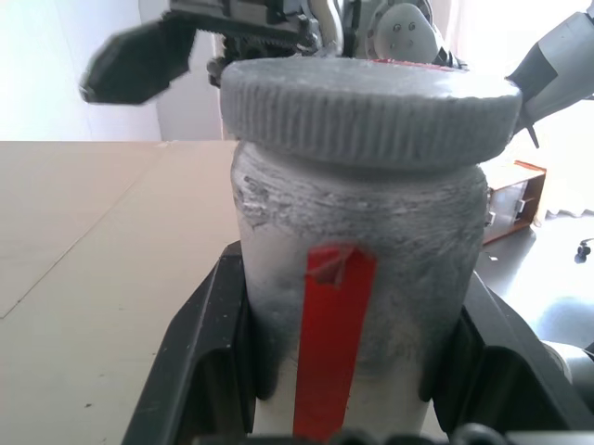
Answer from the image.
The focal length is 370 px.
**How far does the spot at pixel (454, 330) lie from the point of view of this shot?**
The camera is 67 millimeters from the spot at pixel (454, 330).

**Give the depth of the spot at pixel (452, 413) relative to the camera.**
About 68 millimeters.

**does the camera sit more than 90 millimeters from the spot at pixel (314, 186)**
no

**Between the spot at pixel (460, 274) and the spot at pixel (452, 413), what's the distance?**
Somewhere around 28 millimeters.

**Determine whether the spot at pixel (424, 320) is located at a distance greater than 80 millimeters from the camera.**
no

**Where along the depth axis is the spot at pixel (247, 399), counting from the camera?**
Roughly 67 millimeters.

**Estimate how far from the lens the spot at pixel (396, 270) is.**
Close to 57 millimeters.

